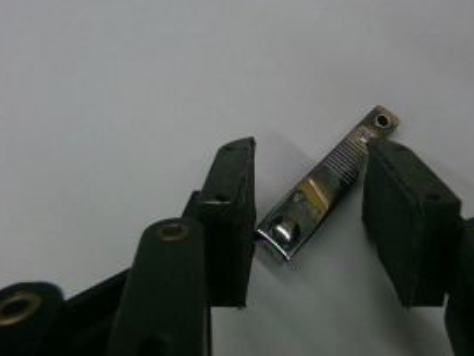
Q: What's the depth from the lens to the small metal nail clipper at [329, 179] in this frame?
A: 0.096 m.
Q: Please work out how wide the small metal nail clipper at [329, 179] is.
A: 0.011 m.
